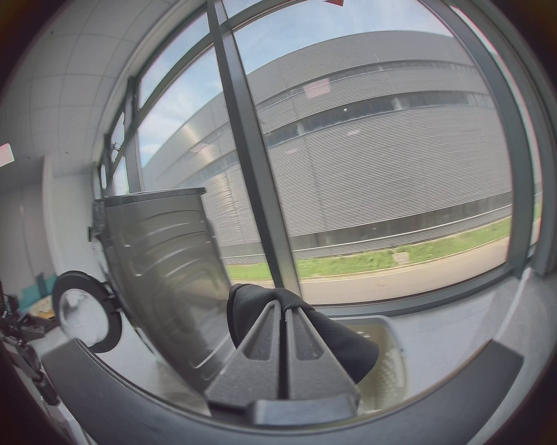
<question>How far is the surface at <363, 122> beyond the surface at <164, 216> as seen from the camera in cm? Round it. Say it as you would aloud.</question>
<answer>ten centimetres</answer>
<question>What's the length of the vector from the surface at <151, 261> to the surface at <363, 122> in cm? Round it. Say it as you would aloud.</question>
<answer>ninety-one centimetres</answer>
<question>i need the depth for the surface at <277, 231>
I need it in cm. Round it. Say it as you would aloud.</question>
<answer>sixty-nine centimetres</answer>
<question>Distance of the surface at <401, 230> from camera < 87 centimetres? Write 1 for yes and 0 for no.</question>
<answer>1</answer>
